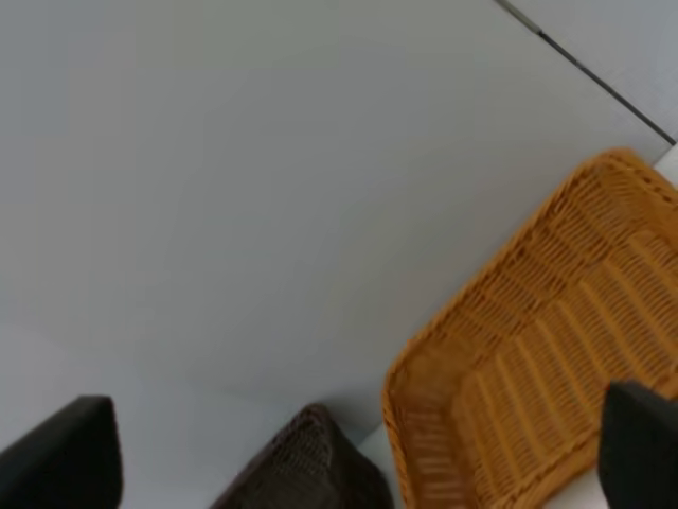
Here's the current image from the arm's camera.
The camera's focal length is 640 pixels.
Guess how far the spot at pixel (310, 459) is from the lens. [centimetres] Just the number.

62.0

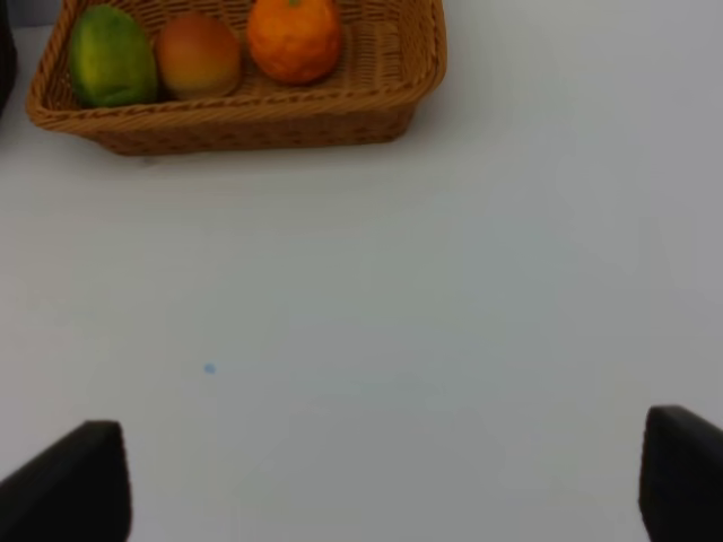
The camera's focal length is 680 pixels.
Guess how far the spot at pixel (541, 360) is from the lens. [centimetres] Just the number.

40.5

